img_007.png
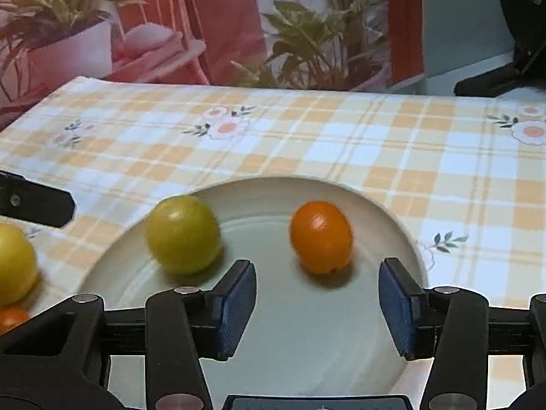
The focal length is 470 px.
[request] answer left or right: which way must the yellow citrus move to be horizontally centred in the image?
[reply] right
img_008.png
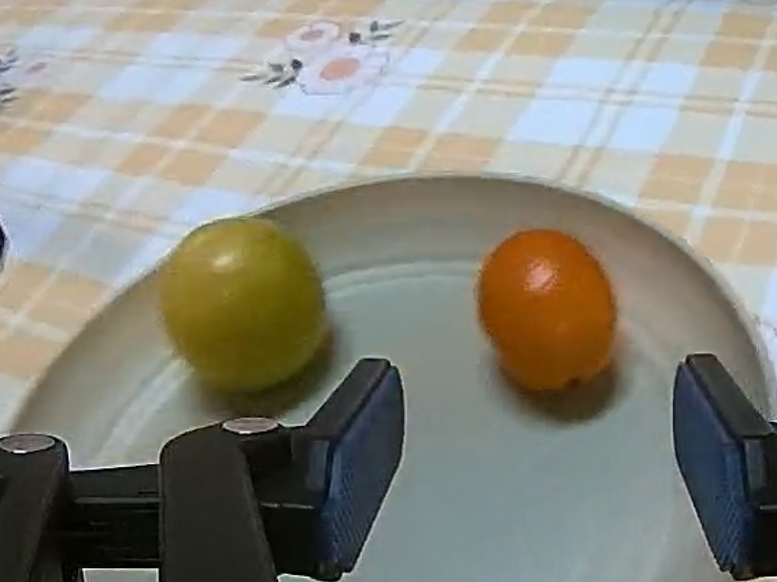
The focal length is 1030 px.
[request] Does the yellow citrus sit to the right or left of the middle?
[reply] left
